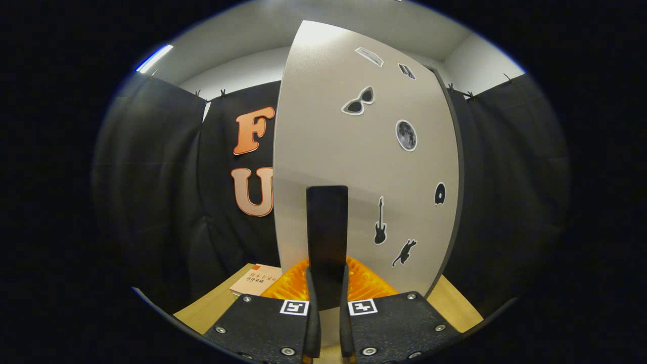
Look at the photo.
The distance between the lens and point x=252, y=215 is 79.9 centimeters.
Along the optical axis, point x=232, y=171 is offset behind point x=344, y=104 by 65.7 centimeters.
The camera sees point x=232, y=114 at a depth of 83.0 centimeters.
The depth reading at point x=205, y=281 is 68.2 centimeters.
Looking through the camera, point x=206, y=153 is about 84.4 centimeters away.
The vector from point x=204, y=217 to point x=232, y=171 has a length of 41.4 centimeters.
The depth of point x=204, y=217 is 83.7 centimeters.
